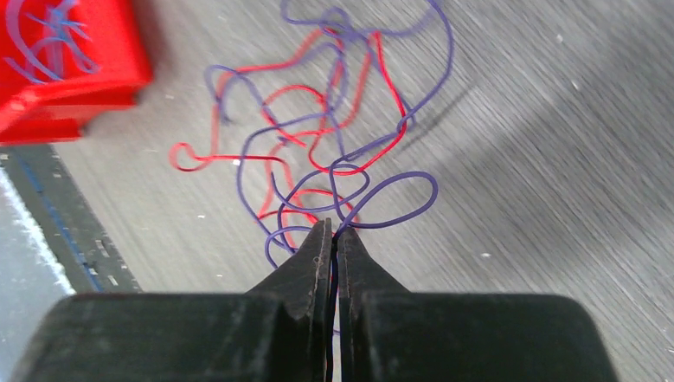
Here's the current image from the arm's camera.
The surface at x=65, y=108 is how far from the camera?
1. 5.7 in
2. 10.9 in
2. 10.9 in

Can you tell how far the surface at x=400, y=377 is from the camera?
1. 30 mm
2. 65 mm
1. 30 mm

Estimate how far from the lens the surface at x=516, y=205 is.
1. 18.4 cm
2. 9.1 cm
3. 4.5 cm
1. 18.4 cm

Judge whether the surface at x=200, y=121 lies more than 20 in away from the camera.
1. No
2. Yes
1. No

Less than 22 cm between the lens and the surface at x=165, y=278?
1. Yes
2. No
2. No

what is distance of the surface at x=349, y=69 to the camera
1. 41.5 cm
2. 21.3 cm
2. 21.3 cm

